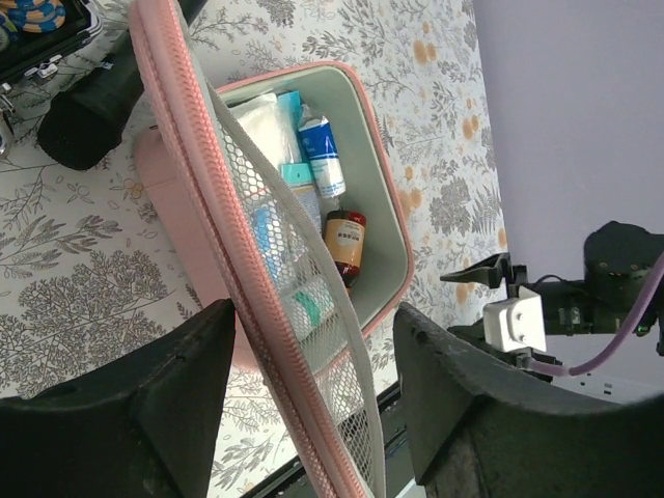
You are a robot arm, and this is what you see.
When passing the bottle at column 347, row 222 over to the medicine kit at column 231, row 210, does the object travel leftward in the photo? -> yes
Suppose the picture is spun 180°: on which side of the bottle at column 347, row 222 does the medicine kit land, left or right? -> right
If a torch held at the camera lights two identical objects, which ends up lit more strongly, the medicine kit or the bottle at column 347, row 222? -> the medicine kit
